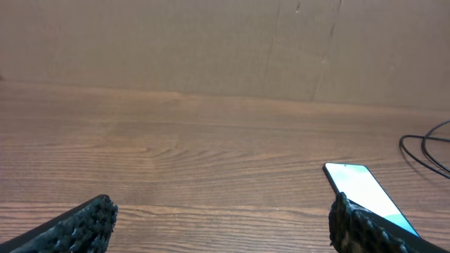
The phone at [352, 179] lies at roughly 36 centimeters from the camera.
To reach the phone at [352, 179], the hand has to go right.
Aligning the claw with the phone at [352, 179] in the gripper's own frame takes 20 centimeters to the right and 16 centimeters down.
